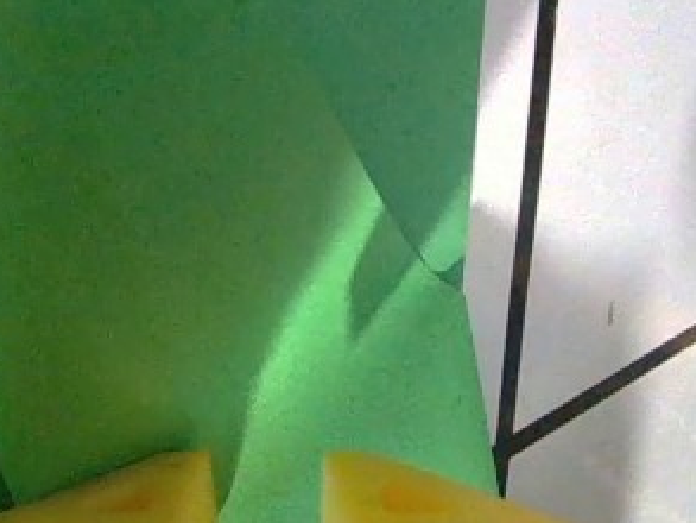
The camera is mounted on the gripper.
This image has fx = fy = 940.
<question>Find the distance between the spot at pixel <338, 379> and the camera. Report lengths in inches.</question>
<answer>About 4.0 in.</answer>
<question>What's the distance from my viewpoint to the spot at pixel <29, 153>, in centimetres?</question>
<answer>The spot at pixel <29, 153> sits about 6.7 cm away.</answer>
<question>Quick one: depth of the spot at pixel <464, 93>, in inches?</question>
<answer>Its depth is about 4.1 in.</answer>
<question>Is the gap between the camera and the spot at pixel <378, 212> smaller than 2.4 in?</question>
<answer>no</answer>
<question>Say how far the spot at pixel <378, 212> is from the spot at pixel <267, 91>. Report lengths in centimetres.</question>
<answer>Around 2.1 cm.</answer>
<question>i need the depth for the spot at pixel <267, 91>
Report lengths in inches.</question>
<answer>The camera is 3.2 in from the spot at pixel <267, 91>.</answer>
